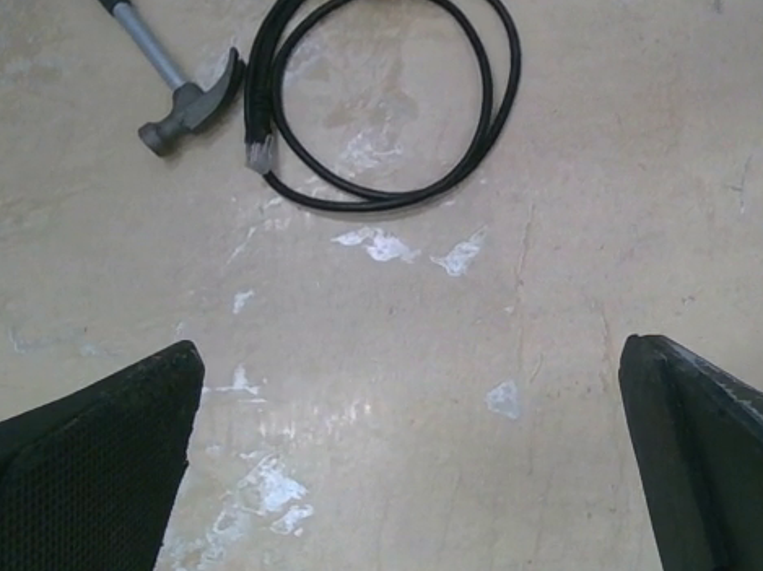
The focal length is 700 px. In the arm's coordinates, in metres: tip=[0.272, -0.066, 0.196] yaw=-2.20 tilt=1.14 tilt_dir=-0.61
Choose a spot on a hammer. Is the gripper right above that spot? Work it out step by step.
Hammer: pixel (197, 103)
Spot straight below the gripper: (455, 401)
Gap right in the picture ≈ -0.127 m
Gap up in the picture ≈ 0.141 m
Picture right, in the arm's axes = (cos(yaw), sin(yaw)) = (cos(-2.20), sin(-2.20)) = (-0.589, -0.808)
Picture up, in the arm's axes = (-sin(yaw), cos(yaw)) = (0.808, -0.589)
Move = gap right × picture right + gap up × picture up = -0.127 × (-0.589, -0.808) + 0.141 × (0.808, -0.589) = (0.189, 0.020) m
New position = tip + move = (0.272, -0.066) + (0.189, 0.020) = (0.461, -0.046) m
Length of the move = √(0.189² + 0.020²) = 0.190 m
Lined up (within 0.02 m)? 0.190 ≥ 0.02, so no
